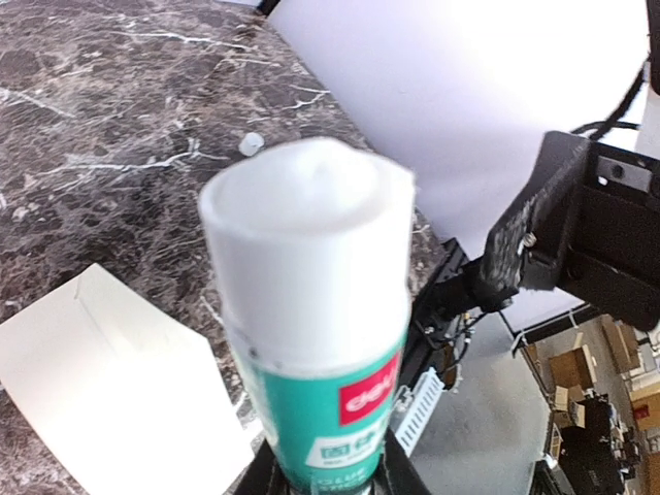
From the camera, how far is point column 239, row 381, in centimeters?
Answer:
30.9 centimeters, roughly.
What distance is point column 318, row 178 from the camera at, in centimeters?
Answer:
I'd estimate 3.9 centimeters.
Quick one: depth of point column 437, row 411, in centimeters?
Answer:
I'd estimate 45.2 centimeters.
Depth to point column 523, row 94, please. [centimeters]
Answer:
55.3 centimeters.
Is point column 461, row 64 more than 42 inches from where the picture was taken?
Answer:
no
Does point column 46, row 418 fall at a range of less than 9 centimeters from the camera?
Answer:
no
